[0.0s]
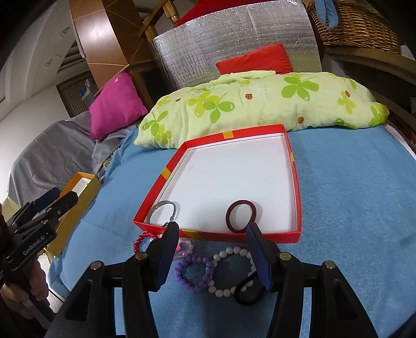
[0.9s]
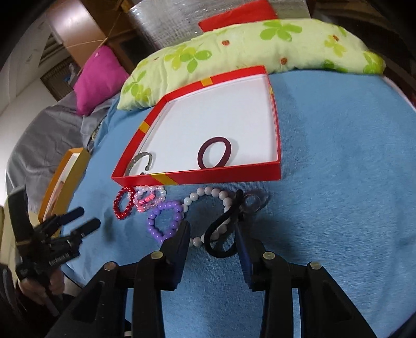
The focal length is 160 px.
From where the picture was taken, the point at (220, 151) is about 20.1 cm away.
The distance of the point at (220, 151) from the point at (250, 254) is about 14.7 cm.
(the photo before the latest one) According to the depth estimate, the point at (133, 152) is 60.8 cm from the camera.
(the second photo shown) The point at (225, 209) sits 15.4 cm from the camera.
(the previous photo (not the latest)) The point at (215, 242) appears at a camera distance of 21.0 cm.
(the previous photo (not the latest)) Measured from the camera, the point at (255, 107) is 34.8 cm away.
